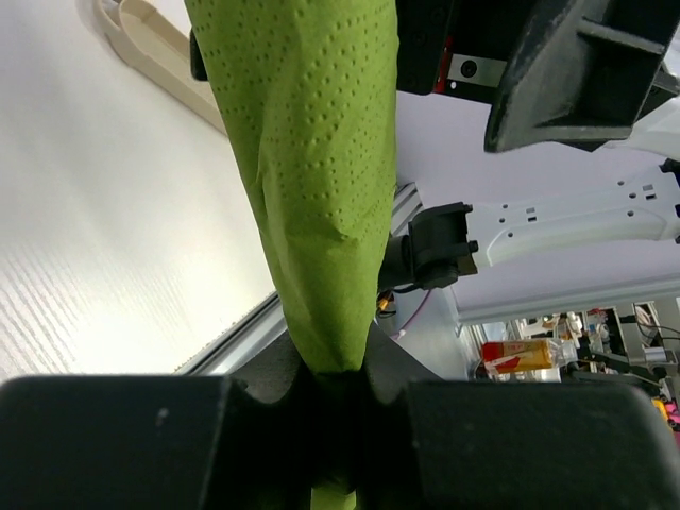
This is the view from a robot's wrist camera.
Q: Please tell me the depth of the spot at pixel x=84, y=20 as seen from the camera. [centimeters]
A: roughly 28.4 cm
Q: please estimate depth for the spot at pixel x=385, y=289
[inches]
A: roughly 21.4 in
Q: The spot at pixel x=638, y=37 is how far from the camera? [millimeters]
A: roughly 107 mm
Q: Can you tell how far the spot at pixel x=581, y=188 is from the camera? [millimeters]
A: roughly 705 mm
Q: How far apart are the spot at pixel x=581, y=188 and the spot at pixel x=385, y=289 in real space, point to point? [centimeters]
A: roughly 41.9 cm
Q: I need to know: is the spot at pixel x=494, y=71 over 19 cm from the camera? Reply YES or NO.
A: NO
